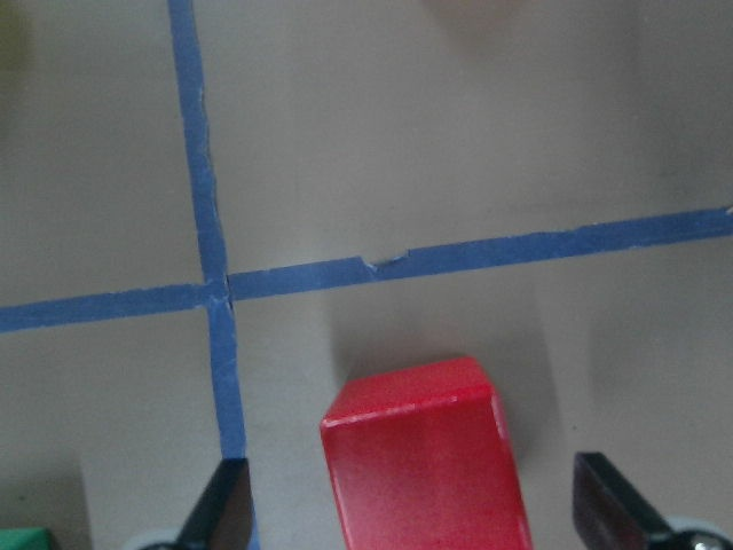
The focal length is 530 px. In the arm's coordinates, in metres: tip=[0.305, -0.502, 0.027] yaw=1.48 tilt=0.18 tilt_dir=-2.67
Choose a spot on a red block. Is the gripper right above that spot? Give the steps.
Red block: at (423, 458)
Going straight down, the gripper lands at: (408, 466)
Error right in the picture ≈ 0.005 m
Error up in the picture ≈ 0.008 m
Picture right, in the arm's axes = (cos(yaw), sin(yaw)) = (cos(1.48), sin(1.48)) = (0.091, 0.996)
Picture up, in the arm's axes = (-sin(yaw), cos(yaw)) = (-0.996, 0.091)
Move = error right × picture right + error up × picture up = 0.005 × (0.091, 0.996) + 0.008 × (-0.996, 0.091) = (-0.008, 0.006) m
New position = tip + move = (0.305, -0.502) + (-0.008, 0.006) = (0.297, -0.496) m
Length of the move = √((-0.008)² + 0.006²) = 0.010 m
Lined up (within 0.02 m)? 0.010 < 0.02, so yes
